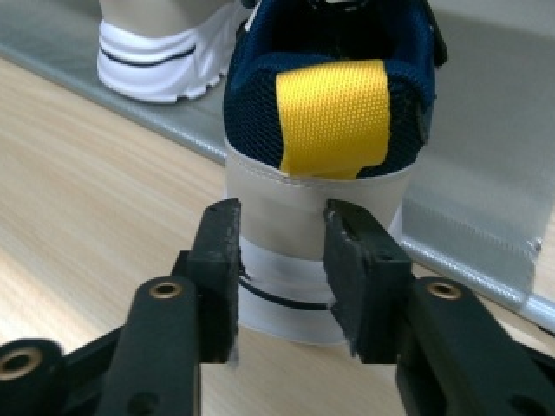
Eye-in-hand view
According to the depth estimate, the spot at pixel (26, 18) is 0.28 metres from the camera.
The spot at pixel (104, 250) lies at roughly 0.19 metres from the camera.
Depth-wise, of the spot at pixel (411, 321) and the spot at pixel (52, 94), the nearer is the spot at pixel (411, 321).
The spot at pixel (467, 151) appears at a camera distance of 0.22 metres.
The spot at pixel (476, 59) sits 0.25 metres from the camera.
